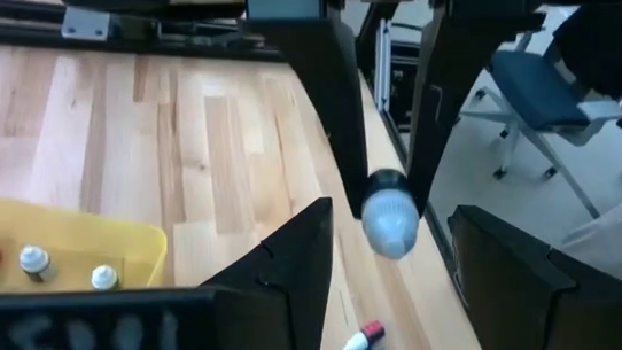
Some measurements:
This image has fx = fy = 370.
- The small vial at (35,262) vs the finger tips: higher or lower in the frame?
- Lower
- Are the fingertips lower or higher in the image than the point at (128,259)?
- Higher
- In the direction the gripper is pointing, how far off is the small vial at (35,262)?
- 0.161 m
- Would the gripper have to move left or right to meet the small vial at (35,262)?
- Left
